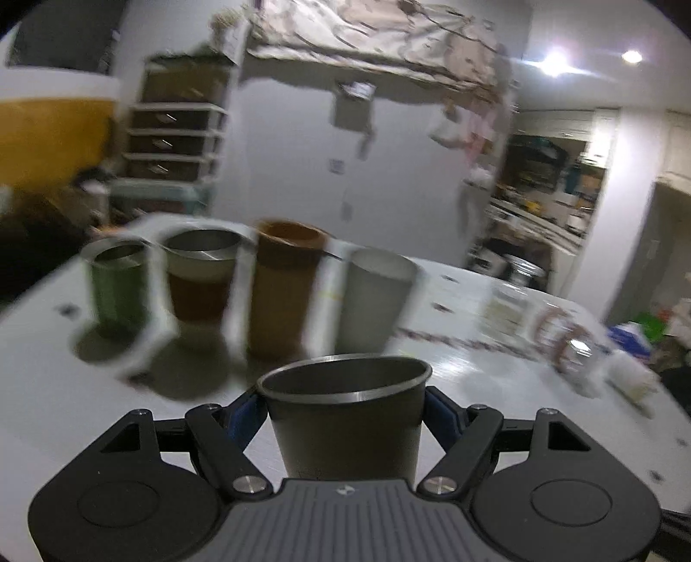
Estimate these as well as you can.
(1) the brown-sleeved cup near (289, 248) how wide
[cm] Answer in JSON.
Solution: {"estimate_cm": 5}
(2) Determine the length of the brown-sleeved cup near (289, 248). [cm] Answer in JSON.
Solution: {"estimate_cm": 13}
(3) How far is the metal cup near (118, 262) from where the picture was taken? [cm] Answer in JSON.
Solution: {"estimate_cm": 24}
